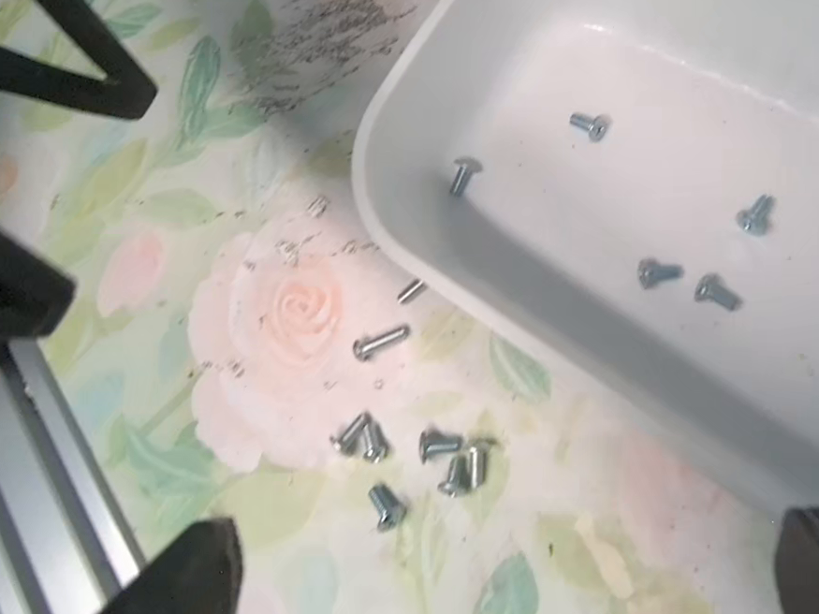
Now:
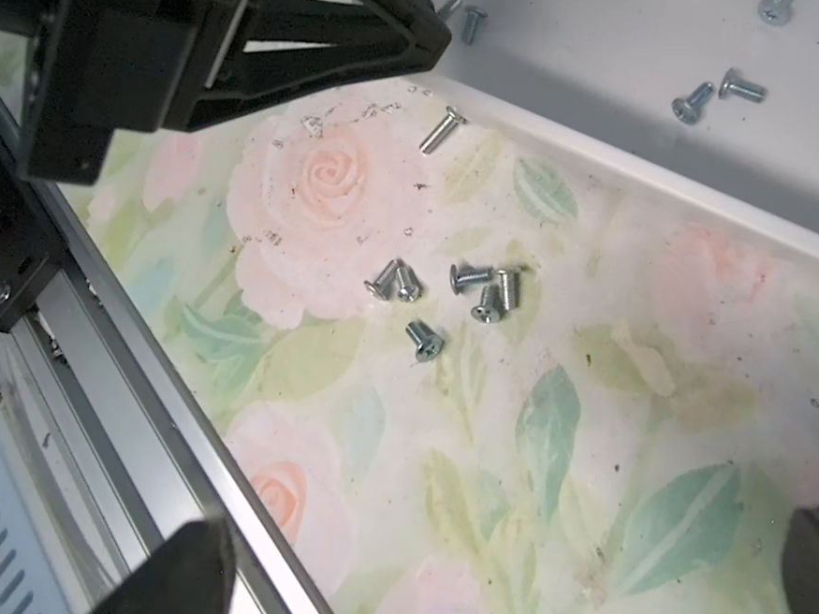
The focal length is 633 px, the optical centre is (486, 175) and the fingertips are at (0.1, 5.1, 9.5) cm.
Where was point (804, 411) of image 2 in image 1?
out of view
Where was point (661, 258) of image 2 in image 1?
[628, 453]
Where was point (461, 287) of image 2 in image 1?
[429, 454]
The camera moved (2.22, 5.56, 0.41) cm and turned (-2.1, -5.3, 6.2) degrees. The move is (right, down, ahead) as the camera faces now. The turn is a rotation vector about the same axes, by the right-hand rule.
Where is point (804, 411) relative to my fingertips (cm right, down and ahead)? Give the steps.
Match in image 1: out of view, so can't triangulate
Estimated depth ≈ 21.0 cm
Right of the camera ≈ 10.5 cm
Down from the camera ≈ 7.3 cm
Offset = (right, down, depth) - fingertips = (10.5, 7.3, 21.0) - (0.1, 5.1, 9.5) = (10.4, 2.2, 11.5) cm
Would closing now pinch that exact spot? no
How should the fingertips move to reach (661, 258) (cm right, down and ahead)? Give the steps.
Match in image 1: (628, 453)
Lens distortion: small, but non-square pixels can throw off triangulation
Estimated depth ≈ 24.1 cm
Right of the camera ≈ 6.6 cm
Down from the camera ≈ 2.9 cm
Offset = (right, down, depth) - fingertips = (6.6, 2.9, 24.1) - (0.1, 5.1, 9.5) = (6.5, -2.2, 14.6) cm
Would closing now pinch that exact spot? no
